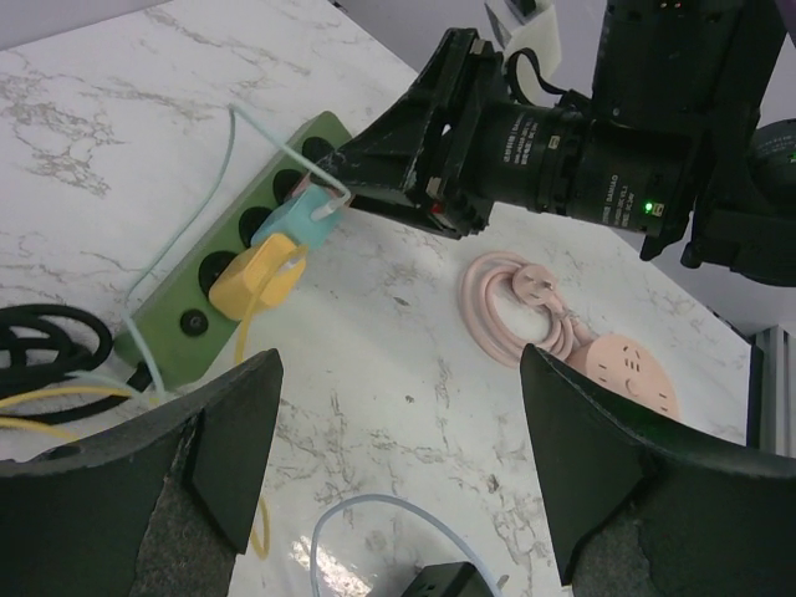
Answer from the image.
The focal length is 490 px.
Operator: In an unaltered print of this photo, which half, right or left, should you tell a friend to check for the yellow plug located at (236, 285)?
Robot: Left.
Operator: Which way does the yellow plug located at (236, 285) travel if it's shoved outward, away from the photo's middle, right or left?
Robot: Left.
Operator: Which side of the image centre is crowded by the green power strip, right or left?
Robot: Left.
